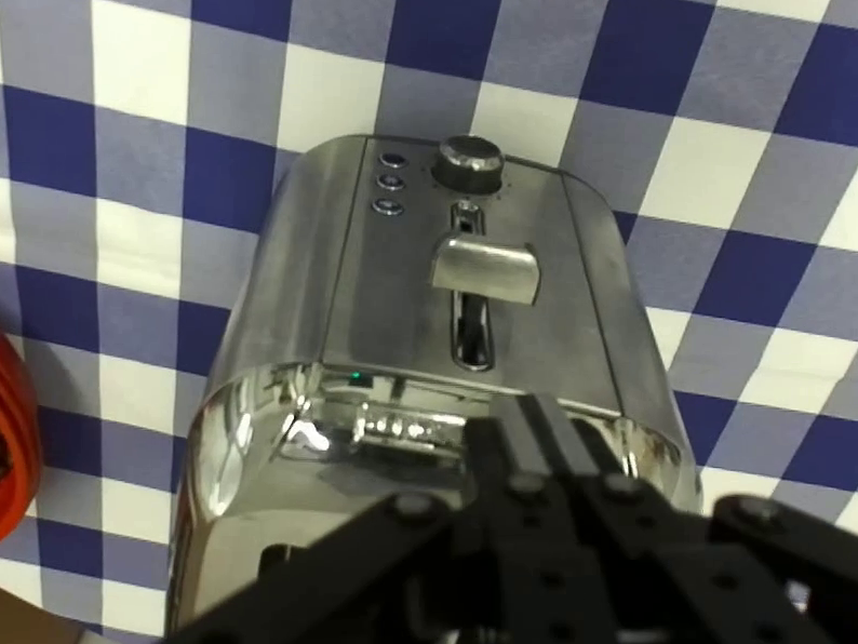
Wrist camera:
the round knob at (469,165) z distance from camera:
29 centimetres
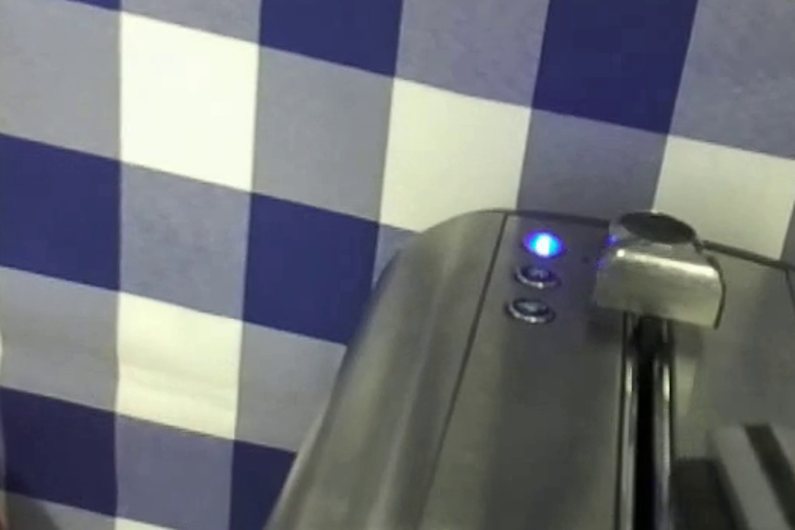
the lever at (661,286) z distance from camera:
27 centimetres
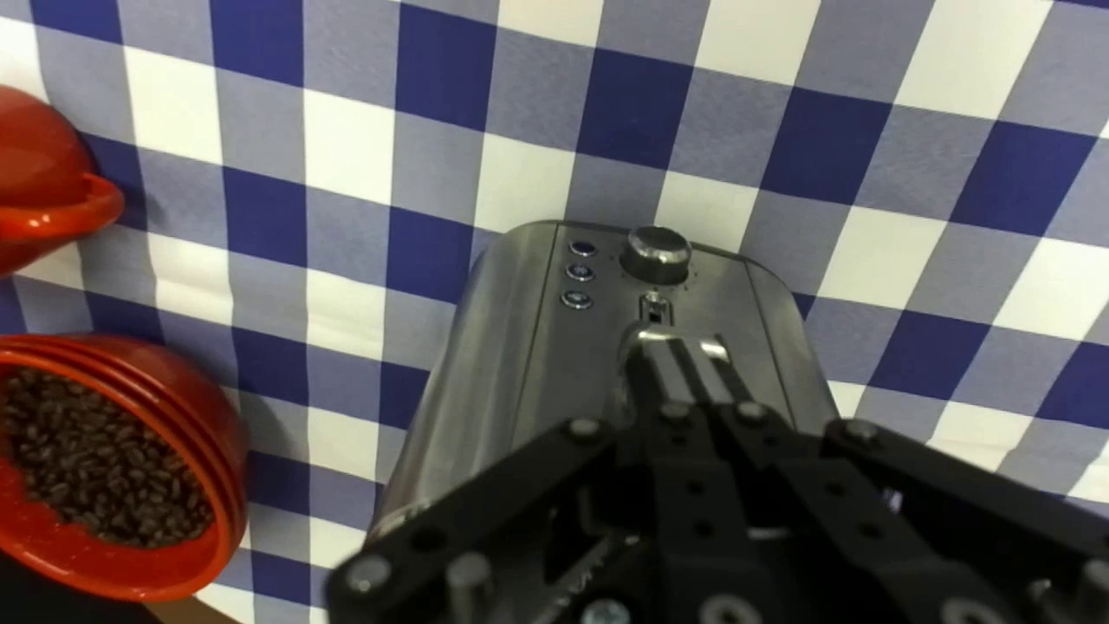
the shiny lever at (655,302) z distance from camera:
23 centimetres
